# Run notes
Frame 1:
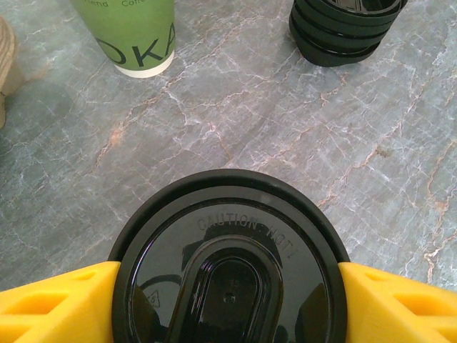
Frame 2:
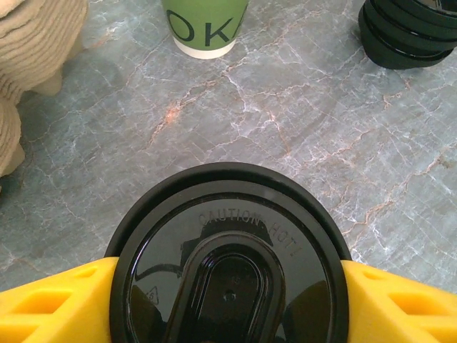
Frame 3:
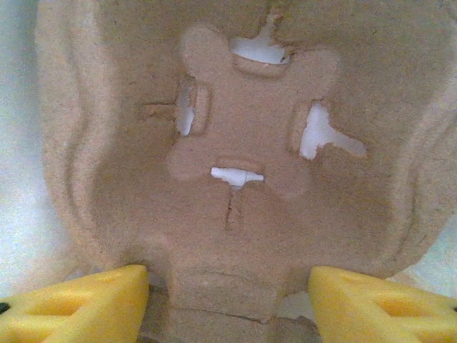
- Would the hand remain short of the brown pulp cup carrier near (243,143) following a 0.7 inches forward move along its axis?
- Yes
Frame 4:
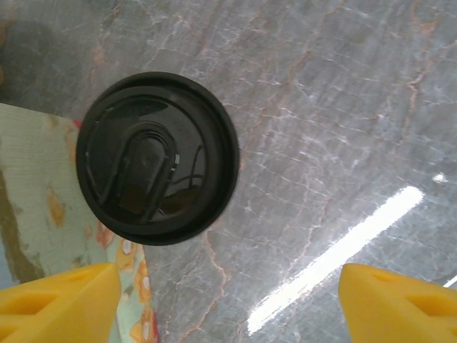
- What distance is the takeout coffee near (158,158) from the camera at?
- Somewhere near 5 inches.
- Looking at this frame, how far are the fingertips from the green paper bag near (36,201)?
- Close to 4 inches.
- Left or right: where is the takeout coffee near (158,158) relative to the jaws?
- Left, as far as I can tell.
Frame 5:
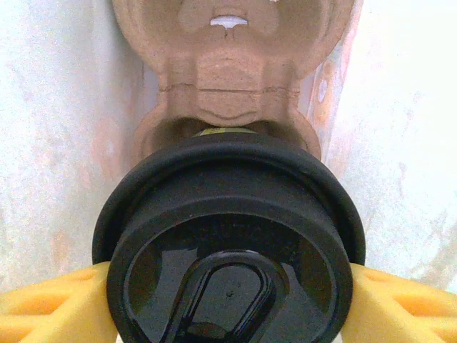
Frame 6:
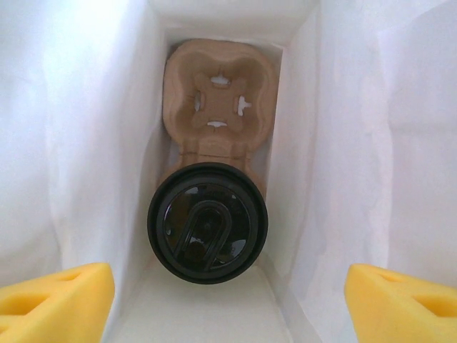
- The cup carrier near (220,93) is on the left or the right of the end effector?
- Going by the photo, left.
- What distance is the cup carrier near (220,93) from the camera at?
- Roughly 12 inches.
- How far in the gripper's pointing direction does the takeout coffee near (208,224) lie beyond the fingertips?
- It's 4 inches.
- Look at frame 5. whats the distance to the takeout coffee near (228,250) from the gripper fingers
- 1 inch from the fingertips.
